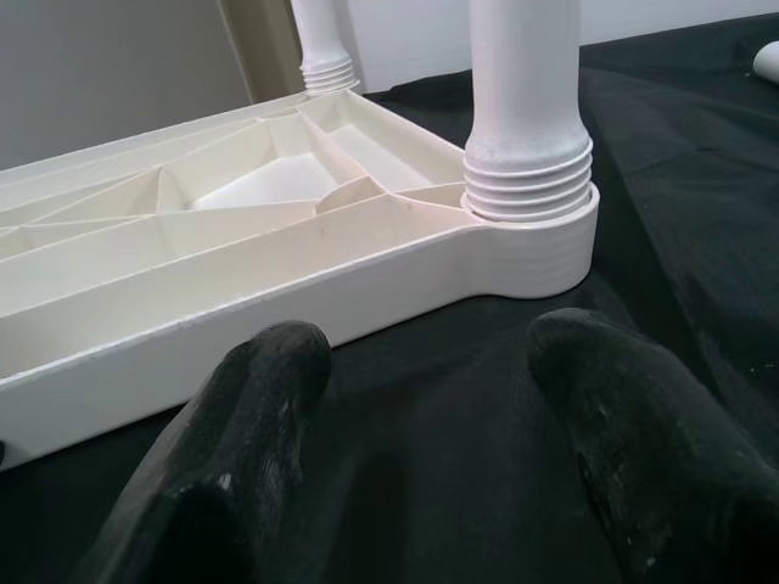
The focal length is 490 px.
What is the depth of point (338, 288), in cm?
16.3
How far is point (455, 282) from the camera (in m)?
0.174
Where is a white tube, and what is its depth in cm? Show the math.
Pixel: (528, 161)
Edge pixels: (475, 110), (578, 110)
Apparent span = 578 - 475 = 103 px
True span: about 3.3 cm
Depth = focal length * true span / apparent span = 490 * 3.3 / 103 = 15.7 cm
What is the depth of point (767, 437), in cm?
10.8
